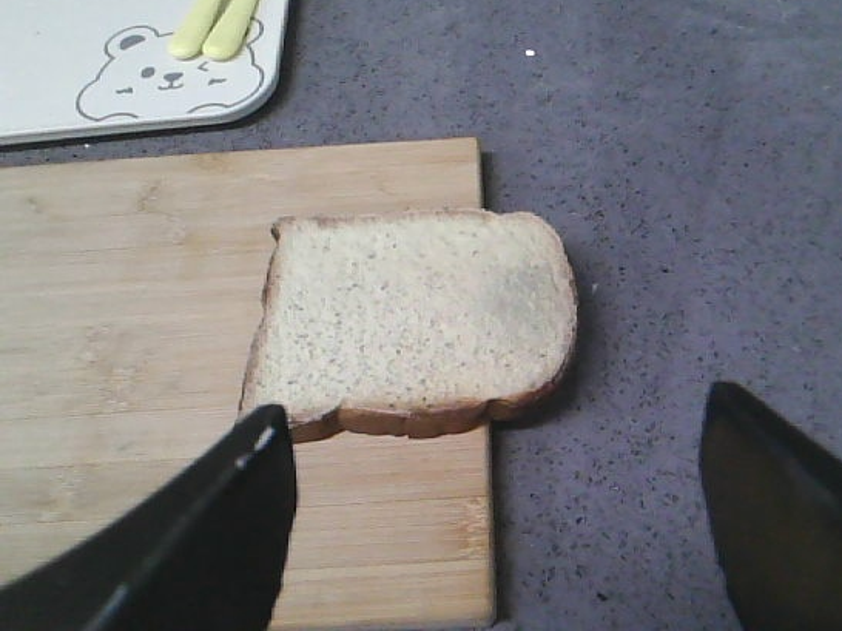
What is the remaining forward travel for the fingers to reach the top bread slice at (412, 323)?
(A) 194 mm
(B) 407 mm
A

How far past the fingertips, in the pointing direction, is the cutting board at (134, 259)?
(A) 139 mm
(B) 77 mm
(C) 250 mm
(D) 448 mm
C

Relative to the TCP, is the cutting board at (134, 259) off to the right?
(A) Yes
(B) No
B

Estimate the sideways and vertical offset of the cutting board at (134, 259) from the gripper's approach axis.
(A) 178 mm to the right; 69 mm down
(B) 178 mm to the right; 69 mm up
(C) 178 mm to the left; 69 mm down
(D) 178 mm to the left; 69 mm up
C

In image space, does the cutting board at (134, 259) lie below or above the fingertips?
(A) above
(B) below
A

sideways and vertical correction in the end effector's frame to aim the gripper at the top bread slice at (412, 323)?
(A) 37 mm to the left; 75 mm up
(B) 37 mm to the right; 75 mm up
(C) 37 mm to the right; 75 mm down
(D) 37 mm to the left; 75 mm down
D

